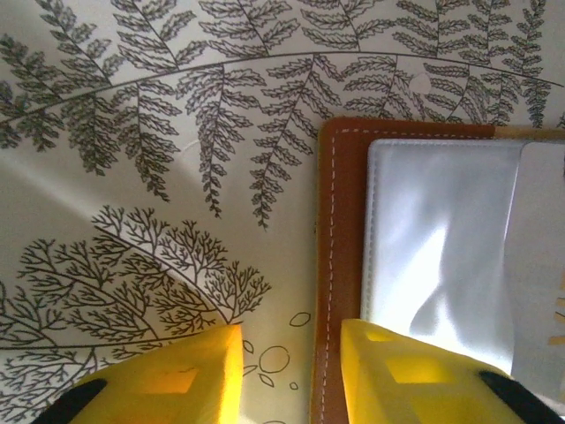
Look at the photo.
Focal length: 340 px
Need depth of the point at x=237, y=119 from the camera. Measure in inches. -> ~3.3 inches
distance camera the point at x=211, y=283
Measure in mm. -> ~89 millimeters
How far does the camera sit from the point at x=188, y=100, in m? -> ~0.079 meters
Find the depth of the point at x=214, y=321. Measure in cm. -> ~9.1 centimeters
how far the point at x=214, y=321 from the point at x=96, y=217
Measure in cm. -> ~3.9 centimeters
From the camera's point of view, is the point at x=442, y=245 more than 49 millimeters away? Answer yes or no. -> yes
